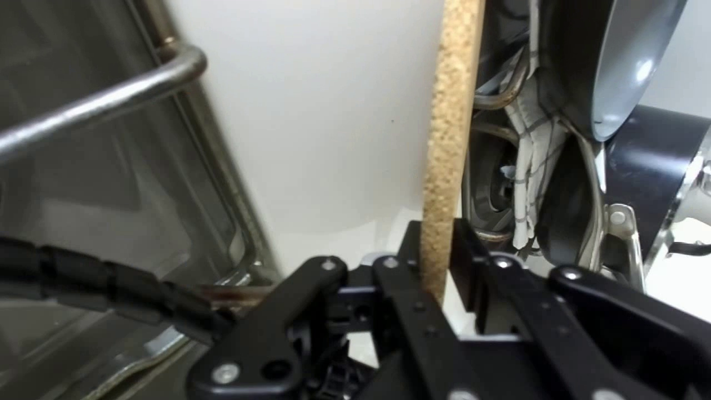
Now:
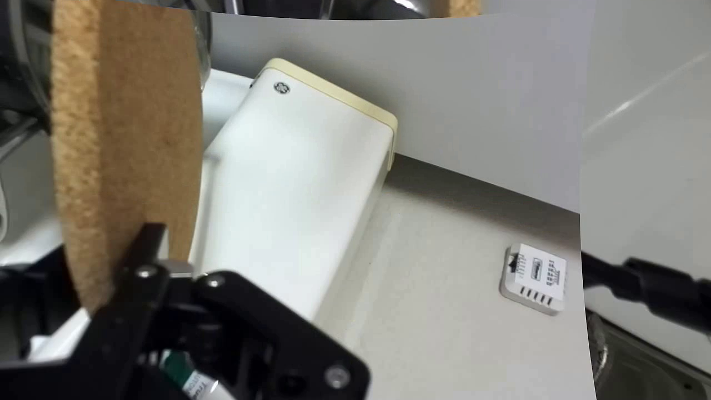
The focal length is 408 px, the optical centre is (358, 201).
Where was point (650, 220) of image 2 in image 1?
out of view
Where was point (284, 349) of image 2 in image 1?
on the gripper
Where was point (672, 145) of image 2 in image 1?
out of view
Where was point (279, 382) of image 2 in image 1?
on the gripper
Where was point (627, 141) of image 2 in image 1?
out of view
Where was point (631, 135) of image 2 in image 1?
out of view
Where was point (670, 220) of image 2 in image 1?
out of view
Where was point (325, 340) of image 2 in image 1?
on the gripper
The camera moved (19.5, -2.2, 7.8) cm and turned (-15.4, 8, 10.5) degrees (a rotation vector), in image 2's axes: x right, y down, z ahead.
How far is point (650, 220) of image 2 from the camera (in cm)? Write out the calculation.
Same point in image 1: out of view, so can't triangulate
Estimated depth ≈ 52.5 cm
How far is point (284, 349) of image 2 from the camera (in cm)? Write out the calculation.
Same point in image 1: it moves with the camera, so can't triangulate
Estimated depth ≈ 9.3 cm
